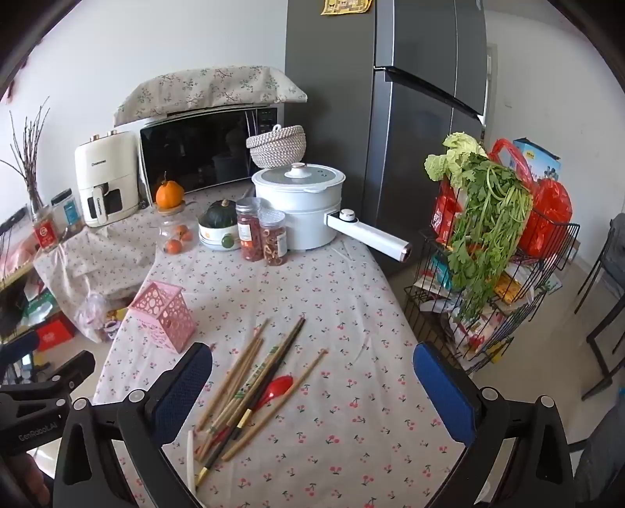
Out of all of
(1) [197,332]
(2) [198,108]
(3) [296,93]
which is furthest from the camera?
(3) [296,93]

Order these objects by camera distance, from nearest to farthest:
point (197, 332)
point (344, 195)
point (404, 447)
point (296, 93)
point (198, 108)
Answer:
point (404, 447) → point (197, 332) → point (198, 108) → point (296, 93) → point (344, 195)

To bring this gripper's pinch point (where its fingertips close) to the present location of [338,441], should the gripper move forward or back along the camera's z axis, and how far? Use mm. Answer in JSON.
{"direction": "forward", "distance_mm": 130}

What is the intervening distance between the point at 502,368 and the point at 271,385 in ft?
2.433

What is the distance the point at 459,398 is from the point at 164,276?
24.41 inches

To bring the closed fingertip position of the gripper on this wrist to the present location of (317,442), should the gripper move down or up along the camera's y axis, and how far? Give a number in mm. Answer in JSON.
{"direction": "down", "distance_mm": 182}

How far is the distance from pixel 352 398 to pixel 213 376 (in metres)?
0.218

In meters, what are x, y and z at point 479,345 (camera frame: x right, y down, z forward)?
(0.351, 0.150, 0.408)

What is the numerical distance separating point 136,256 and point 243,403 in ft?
2.183

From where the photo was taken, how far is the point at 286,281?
526 mm

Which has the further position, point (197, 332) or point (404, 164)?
point (404, 164)

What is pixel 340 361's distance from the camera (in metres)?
0.371

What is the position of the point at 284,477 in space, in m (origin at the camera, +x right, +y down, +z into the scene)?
(-0.037, 0.247, 0.216)

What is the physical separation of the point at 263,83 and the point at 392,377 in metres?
0.824

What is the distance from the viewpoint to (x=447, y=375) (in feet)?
0.247

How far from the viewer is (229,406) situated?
0.289 meters

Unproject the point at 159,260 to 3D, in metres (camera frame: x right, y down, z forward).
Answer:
(-0.427, -0.042, 0.567)

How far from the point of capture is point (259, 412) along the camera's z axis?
0.973 feet

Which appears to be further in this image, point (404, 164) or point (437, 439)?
point (404, 164)

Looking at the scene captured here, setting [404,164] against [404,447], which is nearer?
[404,447]

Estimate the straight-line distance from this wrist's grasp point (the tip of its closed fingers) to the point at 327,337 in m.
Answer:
0.291

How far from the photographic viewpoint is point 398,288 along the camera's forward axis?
0.955 m

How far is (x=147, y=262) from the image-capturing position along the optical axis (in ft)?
2.275

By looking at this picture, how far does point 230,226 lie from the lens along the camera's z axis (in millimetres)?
591

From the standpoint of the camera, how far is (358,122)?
2.091 feet

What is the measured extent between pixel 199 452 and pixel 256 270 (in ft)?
1.336

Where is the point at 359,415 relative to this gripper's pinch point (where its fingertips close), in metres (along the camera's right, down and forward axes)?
(0.061, 0.158, 0.161)
